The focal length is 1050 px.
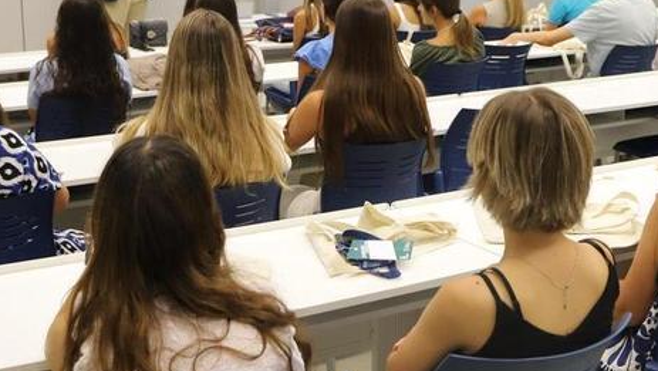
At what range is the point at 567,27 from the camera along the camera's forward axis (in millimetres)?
6008

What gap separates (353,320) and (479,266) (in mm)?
337

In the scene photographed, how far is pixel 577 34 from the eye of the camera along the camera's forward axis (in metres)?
5.99

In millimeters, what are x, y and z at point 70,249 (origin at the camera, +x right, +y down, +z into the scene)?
(-719, 178, 2906)

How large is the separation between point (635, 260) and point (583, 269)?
368mm

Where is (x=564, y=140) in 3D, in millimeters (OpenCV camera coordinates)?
(409, -79, 1835)

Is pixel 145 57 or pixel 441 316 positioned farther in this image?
pixel 145 57

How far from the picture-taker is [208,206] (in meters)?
1.59

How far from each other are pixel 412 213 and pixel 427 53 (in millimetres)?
2210

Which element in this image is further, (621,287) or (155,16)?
(155,16)

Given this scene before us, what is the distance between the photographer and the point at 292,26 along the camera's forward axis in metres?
6.86

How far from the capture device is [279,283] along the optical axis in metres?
2.25

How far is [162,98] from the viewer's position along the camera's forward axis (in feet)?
9.77

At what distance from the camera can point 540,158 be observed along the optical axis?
1.83 m

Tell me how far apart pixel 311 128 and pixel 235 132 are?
0.59 m

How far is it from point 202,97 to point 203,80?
5 centimetres

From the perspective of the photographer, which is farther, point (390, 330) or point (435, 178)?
point (435, 178)

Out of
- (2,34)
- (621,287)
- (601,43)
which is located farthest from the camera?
(2,34)

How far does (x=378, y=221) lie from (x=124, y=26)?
669 centimetres

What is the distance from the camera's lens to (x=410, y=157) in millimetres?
3434

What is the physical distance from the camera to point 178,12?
966cm

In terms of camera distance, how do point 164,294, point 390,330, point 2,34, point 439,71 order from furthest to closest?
1. point 2,34
2. point 439,71
3. point 390,330
4. point 164,294

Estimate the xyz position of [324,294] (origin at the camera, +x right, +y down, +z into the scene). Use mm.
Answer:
(-9, 228, 2192)
